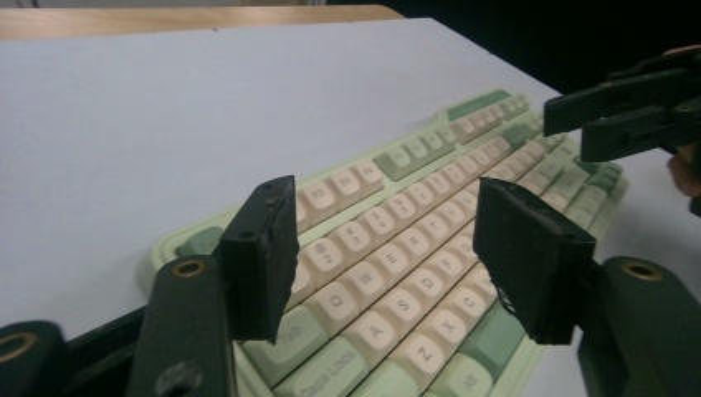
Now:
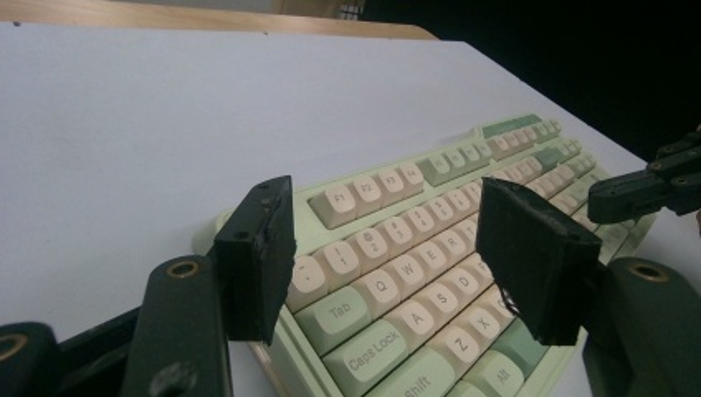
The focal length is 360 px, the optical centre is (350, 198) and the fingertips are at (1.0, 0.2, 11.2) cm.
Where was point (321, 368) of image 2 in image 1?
out of view
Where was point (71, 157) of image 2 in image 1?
out of view
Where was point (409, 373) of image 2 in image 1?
[370, 391]
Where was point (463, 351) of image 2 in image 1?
[427, 361]
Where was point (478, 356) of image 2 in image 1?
[444, 363]
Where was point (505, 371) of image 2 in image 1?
[472, 376]
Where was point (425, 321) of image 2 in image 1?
[385, 334]
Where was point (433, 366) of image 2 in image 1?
[395, 382]
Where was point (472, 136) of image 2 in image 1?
[435, 121]
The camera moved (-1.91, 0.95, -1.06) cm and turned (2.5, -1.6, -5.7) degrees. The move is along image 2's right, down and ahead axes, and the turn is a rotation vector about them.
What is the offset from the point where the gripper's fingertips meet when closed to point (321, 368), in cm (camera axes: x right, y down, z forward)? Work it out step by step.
In image 1: out of view, so can't triangulate
Depth by eye ≈ 12.6 cm
Right of the camera = (x - centre x) · depth / focal length = (321 - 350) · 12.6 / 360 = -1.0 cm
Down from the camera = (y - centre y) · depth / focal length = (368 - 198) · 12.6 / 360 = 6.0 cm
Offset = (right, down, depth) - fingertips = (-1.0, 6.0, 12.6) - (1.0, 0.2, 11.2) = (-2.0, 5.8, 1.4) cm
Would closing now pinch that exact spot? no
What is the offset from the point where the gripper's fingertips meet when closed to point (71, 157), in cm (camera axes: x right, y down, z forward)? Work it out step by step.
In image 1: out of view, so can't triangulate
Depth by eye ≈ 18.5 cm
Right of the camera ≈ -14.5 cm
Down from the camera ≈ -2.1 cm
Offset = (right, down, depth) - fingertips = (-14.5, -2.1, 18.5) - (1.0, 0.2, 11.2) = (-15.5, -2.3, 7.3) cm
Would closing now pinch that exact spot? no
